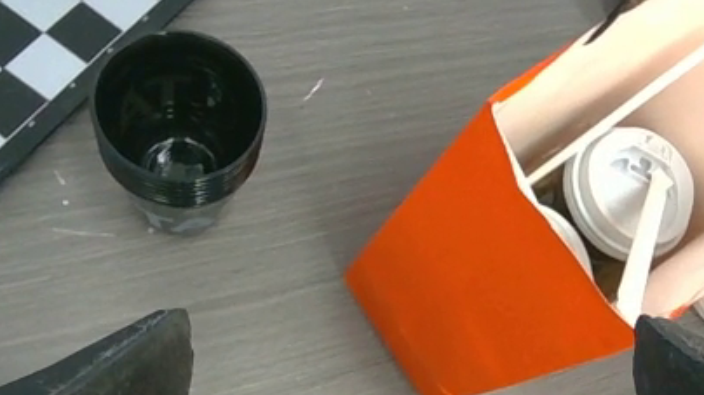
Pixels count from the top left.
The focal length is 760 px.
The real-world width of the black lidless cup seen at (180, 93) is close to 9.4cm.
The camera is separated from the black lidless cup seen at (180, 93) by 44.7cm.
